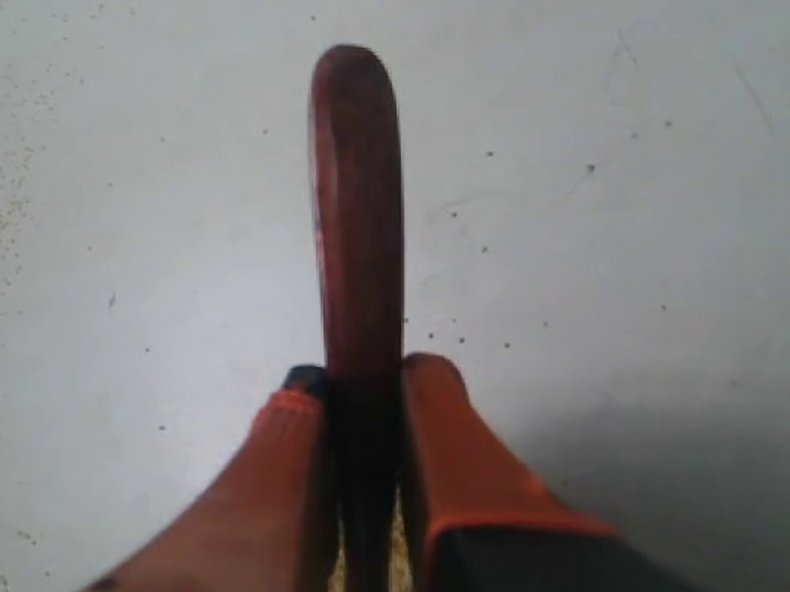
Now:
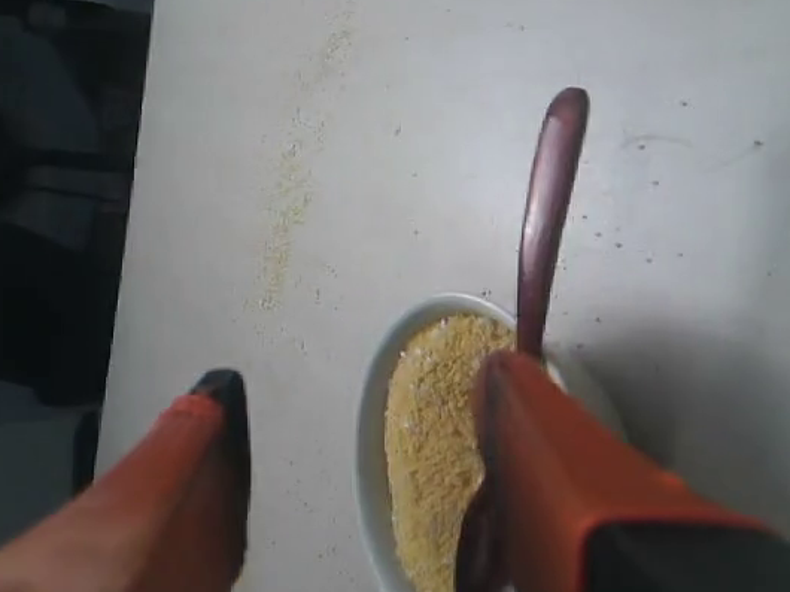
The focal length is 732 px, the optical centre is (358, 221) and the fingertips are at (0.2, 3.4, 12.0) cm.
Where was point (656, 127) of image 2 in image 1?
[465, 188]
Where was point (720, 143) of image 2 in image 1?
[546, 182]
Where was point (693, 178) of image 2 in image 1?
[528, 228]
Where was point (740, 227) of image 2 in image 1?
[604, 264]
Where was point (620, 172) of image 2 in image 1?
[437, 251]
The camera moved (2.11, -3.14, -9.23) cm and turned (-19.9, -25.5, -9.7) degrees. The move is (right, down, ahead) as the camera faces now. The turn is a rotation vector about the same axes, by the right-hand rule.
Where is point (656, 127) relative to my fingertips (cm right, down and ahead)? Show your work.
Same point in image 1: (465, 188)
Lens distortion: small
With the camera's turn undone = (465, 188) rotated by (19.9, 25.5, 9.7) degrees = (910, -62)
Disparity in x = 910 - 656 = 254 px
Pixels from centre = 910 - 358 = 552 px
Depth = (focal length * move right - pixels from centre * move ahead) / disparity = (732 * 2.11 - 552 * (-9.23)) / 254 = (1544.52 - (-5094.96)) / 254 = 6639.48 / 254 = 26.1 cm
Right of the camera = (x - centre x) * depth / focal length = (656 - 358) * 26.1 / 732 = 10.6 cm
Down from the camera = (y - centre y) * depth / focal length = (127 - 221) * 26.1 / 732 = -3.4 cm
From the fingertips = (right, down, depth) - fingertips = (10.6, -3.4, 26.1) - (0.2, 3.4, 12.0) = (10.4, -6.8, 14.1) cm
If I closed now, would that point be between the fingertips? no
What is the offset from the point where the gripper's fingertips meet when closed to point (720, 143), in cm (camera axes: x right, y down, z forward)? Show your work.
Same point in image 1: (546, 182)
Lens distortion: small
With the camera's turn undone = (546, 182) rotated by (19.9, 25.5, 9.7) degrees = (1046, -62)
Disparity in x = 1046 - 720 = 326 px
Pixels from centre = 1046 - 358 = 688 px
Depth = (focal length * move right - pixels from centre * move ahead) / disparity = (732 * 2.11 - 688 * (-9.23)) / 326 = (1544.52 - (-6350.24)) / 326 = 7894.76 / 326 = 24.2 cm
Right of the camera ≈ 11.8 cm
Down from the camera ≈ -2.5 cm
From the fingertips = (right, down, depth) - fingertips = (11.8, -2.5, 24.2) - (0.2, 3.4, 12.0) = (11.6, -5.9, 12.2) cm
If I closed now, would that point be between the fingertips? no
